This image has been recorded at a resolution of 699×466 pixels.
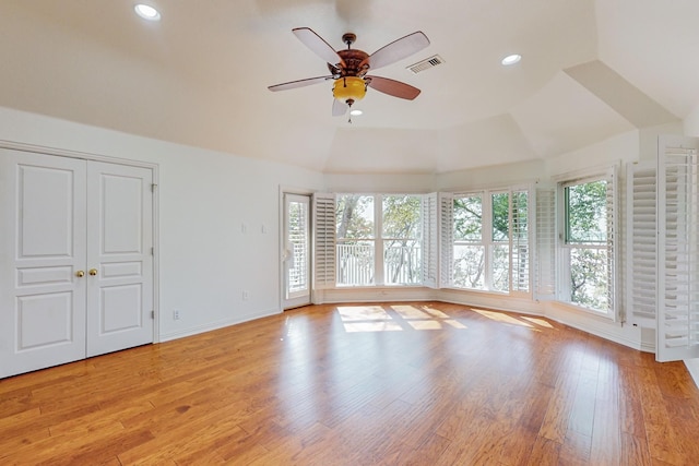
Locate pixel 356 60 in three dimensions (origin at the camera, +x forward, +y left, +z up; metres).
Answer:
(2.37, -0.05, 1.27)

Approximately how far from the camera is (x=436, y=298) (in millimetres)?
6070

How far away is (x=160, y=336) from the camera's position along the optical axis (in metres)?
3.88

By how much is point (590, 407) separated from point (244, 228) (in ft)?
14.2

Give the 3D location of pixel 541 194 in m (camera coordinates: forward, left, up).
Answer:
(4.82, -2.87, 0.57)

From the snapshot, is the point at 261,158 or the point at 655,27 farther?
the point at 261,158

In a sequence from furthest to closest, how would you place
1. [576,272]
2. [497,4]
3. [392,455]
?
[576,272] > [497,4] > [392,455]

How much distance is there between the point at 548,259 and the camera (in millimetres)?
4742

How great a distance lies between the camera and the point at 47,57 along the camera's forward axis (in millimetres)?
2684

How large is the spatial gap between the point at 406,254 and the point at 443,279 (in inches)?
33.2

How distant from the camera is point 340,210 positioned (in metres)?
6.09

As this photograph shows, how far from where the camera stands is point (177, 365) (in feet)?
10.6

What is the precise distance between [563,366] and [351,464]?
2481 mm

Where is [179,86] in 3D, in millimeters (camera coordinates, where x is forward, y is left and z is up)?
(3342, 1762, 1519)

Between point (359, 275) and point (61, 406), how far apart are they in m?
4.35

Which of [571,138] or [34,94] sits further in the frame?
[571,138]

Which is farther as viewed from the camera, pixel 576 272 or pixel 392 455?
pixel 576 272

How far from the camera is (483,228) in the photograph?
5562mm

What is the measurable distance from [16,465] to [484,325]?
4.63 m

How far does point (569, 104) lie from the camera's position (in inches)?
146

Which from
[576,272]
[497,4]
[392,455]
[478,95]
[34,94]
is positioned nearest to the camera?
[392,455]

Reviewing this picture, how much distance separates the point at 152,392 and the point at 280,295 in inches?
105

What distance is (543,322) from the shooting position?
4680mm
